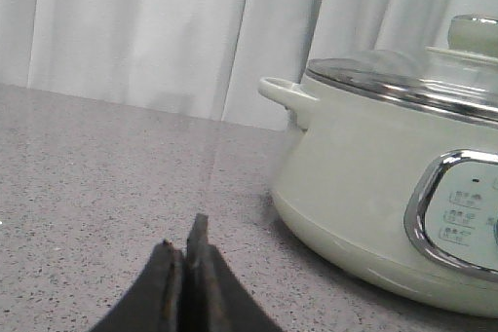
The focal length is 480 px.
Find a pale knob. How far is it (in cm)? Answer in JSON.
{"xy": [475, 34], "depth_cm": 35.0}
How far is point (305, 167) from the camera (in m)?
0.353
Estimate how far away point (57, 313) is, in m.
0.261
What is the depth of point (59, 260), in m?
0.310
